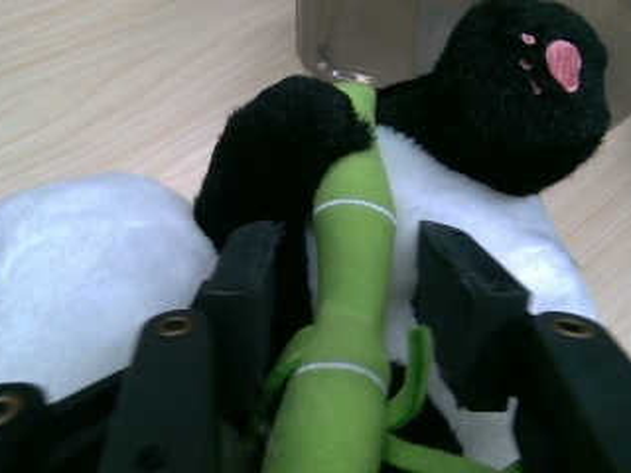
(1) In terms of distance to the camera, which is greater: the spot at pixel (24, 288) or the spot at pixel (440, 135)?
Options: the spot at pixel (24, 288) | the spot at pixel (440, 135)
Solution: the spot at pixel (440, 135)
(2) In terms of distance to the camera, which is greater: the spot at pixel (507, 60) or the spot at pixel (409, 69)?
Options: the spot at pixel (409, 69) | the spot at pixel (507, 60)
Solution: the spot at pixel (409, 69)
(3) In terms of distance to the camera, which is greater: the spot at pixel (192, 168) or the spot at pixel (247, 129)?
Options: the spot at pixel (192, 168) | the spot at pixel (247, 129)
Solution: the spot at pixel (192, 168)
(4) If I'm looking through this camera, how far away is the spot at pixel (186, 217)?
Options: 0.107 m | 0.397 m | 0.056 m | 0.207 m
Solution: 0.107 m
